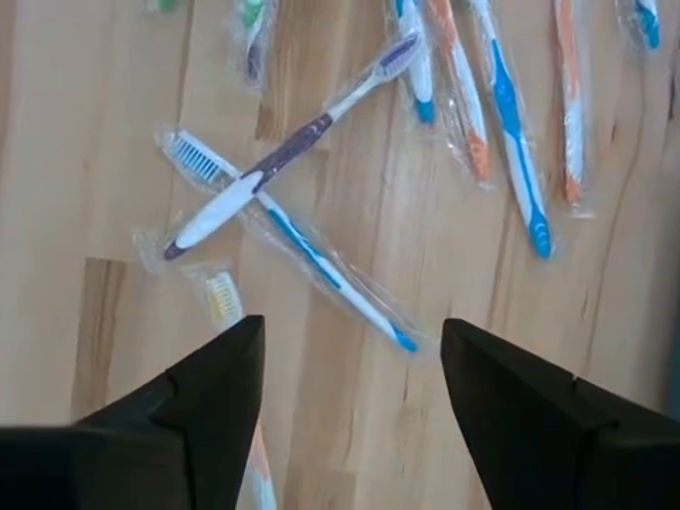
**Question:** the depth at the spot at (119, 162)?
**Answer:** Approx. 9.9 inches

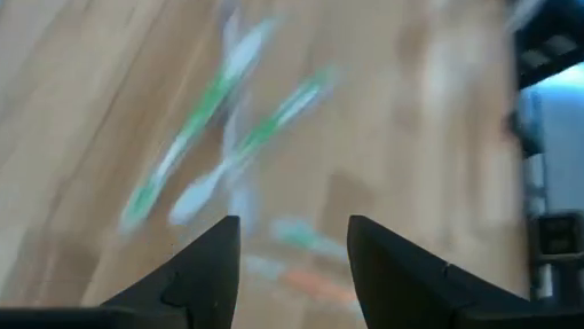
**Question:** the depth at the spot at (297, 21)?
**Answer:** Approx. 13.2 inches

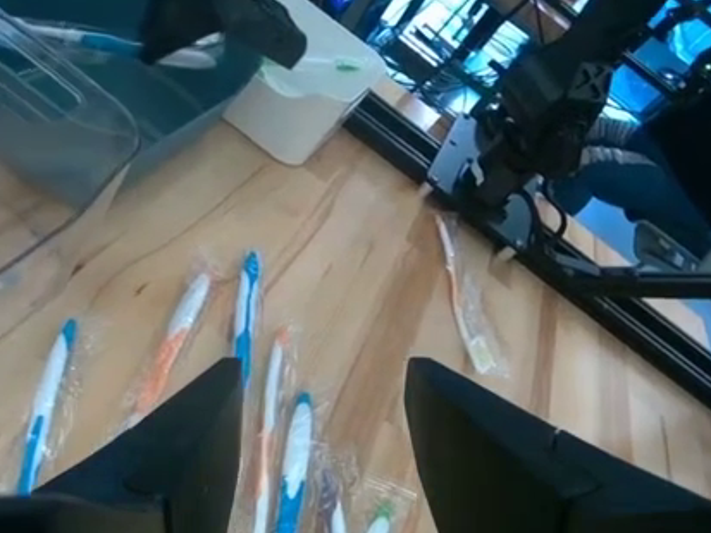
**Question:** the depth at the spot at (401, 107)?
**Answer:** Approx. 27.2 inches

